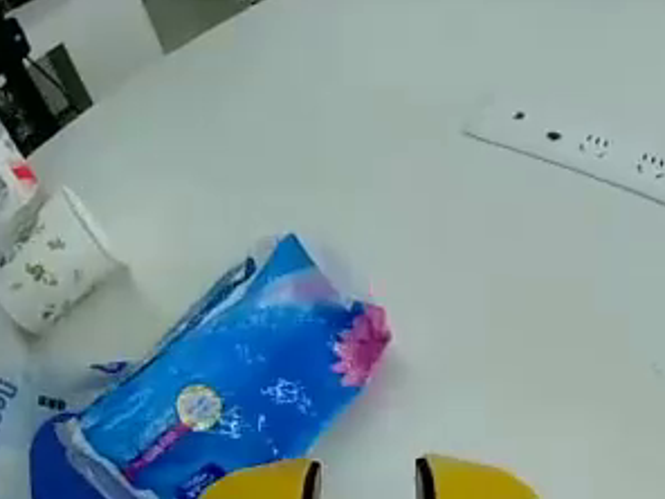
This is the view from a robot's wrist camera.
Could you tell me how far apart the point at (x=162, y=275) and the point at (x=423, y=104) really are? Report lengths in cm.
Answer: Roughly 22.8 centimetres.
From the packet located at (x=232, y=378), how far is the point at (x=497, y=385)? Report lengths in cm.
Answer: Straight line: 11.3 centimetres.
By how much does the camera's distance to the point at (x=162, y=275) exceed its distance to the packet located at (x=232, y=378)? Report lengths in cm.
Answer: The point at (x=162, y=275) sits 9.8 centimetres further back.
